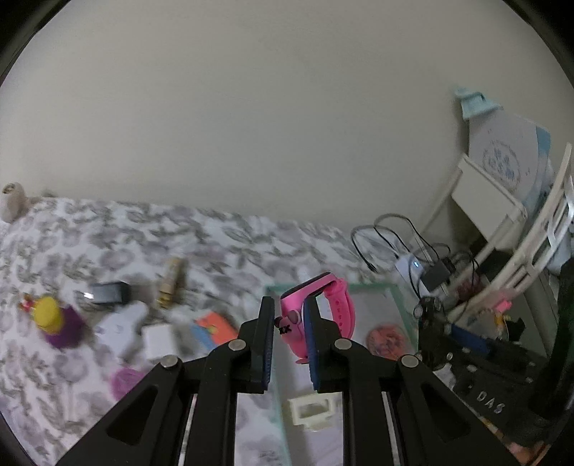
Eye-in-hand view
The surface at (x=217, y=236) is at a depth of 37.2 centimeters.
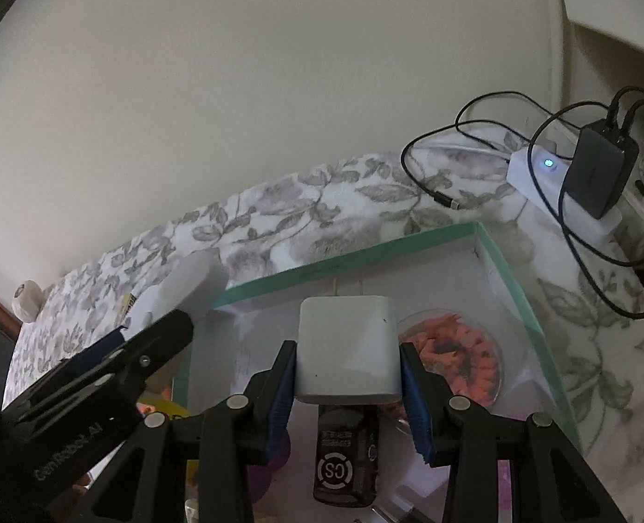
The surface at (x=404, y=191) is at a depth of 25.5 centimeters.
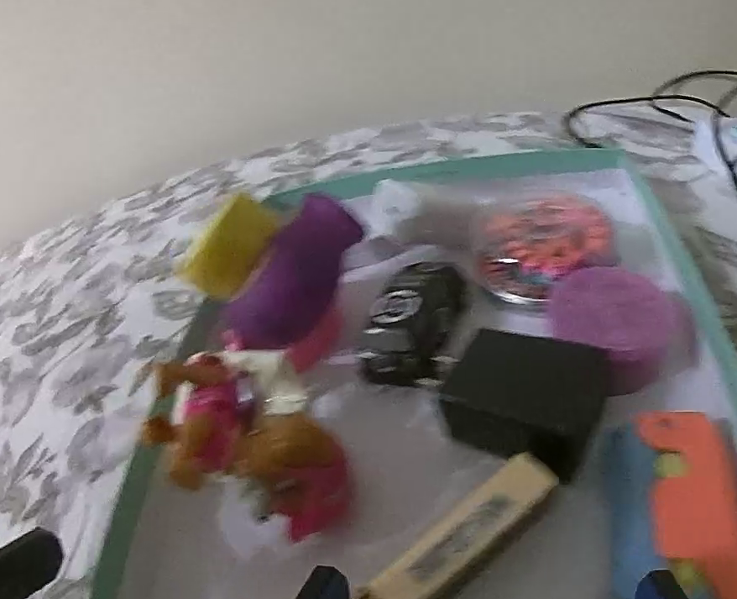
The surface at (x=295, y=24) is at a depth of 47.5 centimeters.
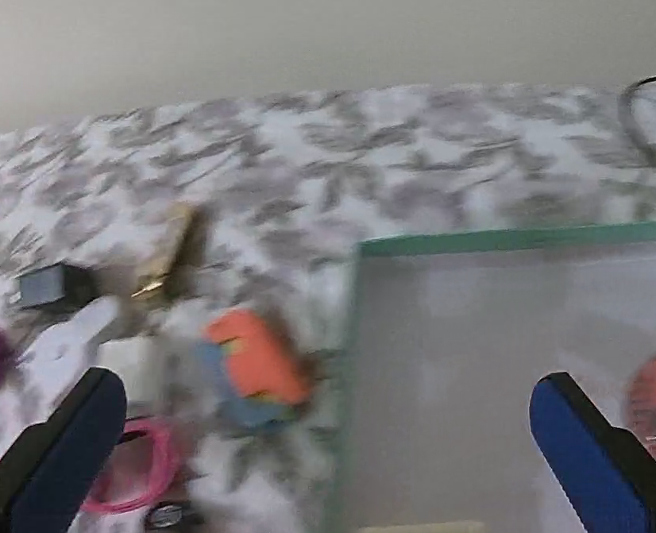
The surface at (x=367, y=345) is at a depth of 26.2 centimeters.
